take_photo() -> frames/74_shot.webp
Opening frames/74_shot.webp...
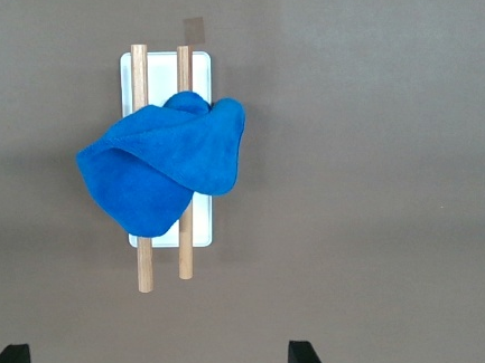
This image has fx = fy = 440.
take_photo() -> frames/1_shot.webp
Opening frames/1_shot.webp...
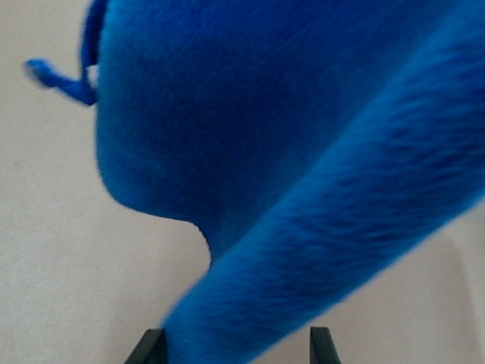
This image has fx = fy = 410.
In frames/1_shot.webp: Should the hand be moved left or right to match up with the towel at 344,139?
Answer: right
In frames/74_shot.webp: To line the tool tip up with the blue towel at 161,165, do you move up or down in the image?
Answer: up
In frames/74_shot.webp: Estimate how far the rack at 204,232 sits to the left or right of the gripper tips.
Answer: 2.9 cm right
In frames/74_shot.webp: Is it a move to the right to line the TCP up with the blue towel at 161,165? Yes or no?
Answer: no
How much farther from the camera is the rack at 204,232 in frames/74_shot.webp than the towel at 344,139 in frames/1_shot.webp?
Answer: 45.5 cm
